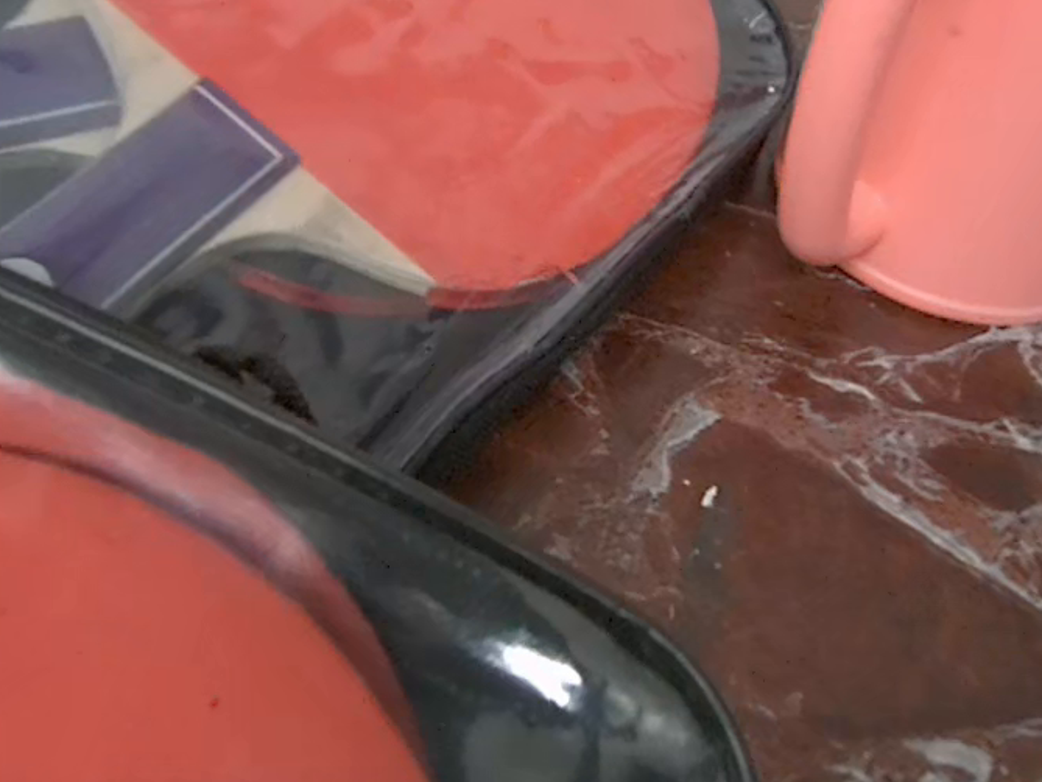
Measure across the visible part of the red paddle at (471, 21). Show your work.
Physical span ≈ 15.8 cm
Opposite edges: (105, 28), (713, 17)
Span in the image = √((713 - 105)² + (28 - 17)²) = 608 px
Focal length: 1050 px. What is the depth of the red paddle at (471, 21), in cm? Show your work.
Distance = focal length · physical span / span in the image = 1050 · 15.8 / 608 = 27.3 cm
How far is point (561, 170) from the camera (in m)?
0.250
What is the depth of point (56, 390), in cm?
12.8
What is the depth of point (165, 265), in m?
0.198
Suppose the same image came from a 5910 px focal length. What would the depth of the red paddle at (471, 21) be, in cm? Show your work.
Distance = focal length · physical span / span in the image = 5910 · 15.8 / 608 = 153.6 cm
